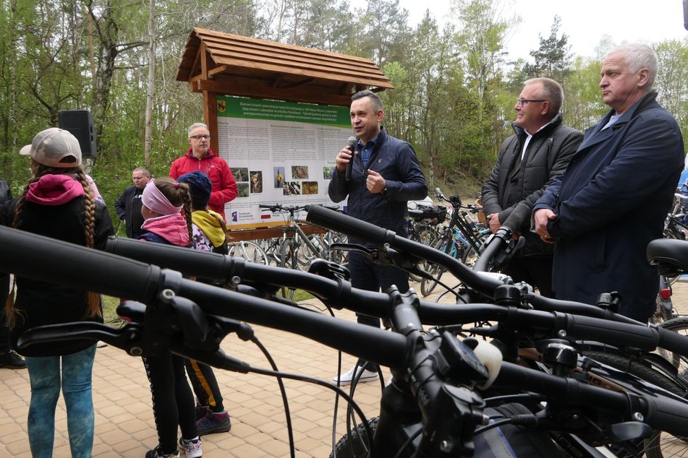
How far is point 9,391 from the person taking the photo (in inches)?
178

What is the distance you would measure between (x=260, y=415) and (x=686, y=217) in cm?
838

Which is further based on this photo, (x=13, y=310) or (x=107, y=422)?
(x=107, y=422)

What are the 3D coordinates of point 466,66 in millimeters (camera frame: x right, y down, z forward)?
(7412, -9884, 32631)

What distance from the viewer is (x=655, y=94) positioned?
2.83m

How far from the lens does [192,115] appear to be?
18.5 meters

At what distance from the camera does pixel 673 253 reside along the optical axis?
2.19m

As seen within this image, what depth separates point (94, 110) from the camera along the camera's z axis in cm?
1437

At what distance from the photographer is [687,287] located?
345 inches

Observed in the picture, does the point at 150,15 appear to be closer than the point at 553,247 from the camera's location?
No

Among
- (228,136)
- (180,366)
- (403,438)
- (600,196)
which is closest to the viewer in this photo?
(403,438)

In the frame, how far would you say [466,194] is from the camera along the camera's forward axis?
33129 mm

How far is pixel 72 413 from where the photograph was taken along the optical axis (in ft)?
9.74

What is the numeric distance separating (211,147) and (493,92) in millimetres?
28663

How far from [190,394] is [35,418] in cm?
82

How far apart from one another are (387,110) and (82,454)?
2885cm

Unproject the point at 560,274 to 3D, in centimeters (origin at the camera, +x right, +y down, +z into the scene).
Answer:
(120, 26, 300)

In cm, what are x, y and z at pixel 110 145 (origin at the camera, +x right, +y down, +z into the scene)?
(-615, -221, 1444)

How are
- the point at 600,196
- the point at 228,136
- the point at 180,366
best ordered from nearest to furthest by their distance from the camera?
the point at 600,196
the point at 180,366
the point at 228,136

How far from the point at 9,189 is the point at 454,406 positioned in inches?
232

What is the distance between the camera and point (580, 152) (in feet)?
9.91

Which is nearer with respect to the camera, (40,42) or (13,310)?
(13,310)

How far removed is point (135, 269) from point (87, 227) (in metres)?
2.33
